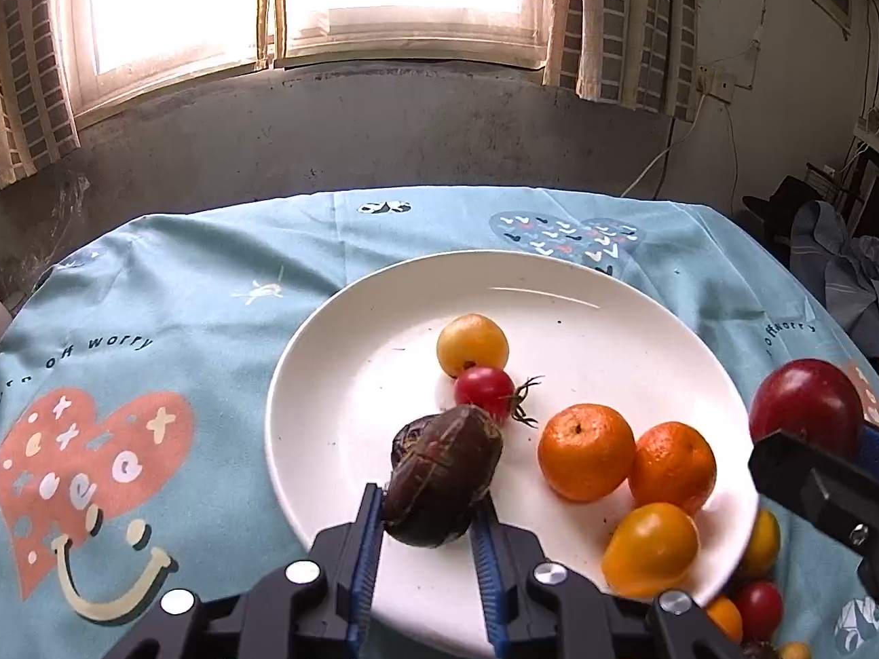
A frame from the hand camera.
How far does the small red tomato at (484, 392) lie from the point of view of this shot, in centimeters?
about 19.9 cm
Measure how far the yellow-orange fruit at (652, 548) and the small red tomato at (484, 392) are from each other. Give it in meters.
about 0.106 m
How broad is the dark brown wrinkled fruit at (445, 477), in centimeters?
about 2.6 cm
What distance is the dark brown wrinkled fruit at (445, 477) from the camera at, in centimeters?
about 9.9 cm
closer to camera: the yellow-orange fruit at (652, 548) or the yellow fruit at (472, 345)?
the yellow-orange fruit
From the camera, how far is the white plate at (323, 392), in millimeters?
about 216 mm
